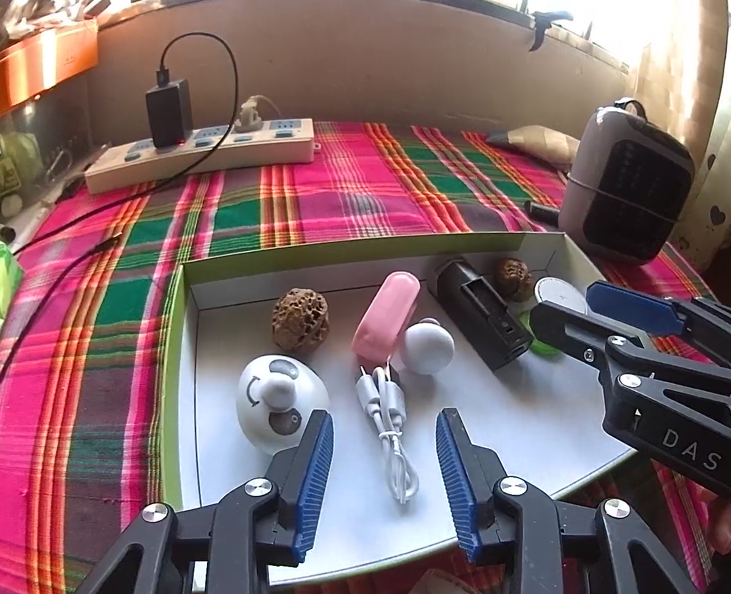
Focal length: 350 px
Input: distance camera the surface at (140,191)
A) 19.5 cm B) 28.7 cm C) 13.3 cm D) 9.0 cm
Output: B
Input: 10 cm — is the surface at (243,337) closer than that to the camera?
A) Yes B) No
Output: B
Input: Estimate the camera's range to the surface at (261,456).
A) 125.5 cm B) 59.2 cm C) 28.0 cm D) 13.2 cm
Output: D
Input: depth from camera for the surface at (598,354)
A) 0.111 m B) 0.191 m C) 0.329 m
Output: A
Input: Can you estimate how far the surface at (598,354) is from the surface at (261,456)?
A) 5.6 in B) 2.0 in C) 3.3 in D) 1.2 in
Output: A
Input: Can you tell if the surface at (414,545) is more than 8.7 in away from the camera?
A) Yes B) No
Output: B
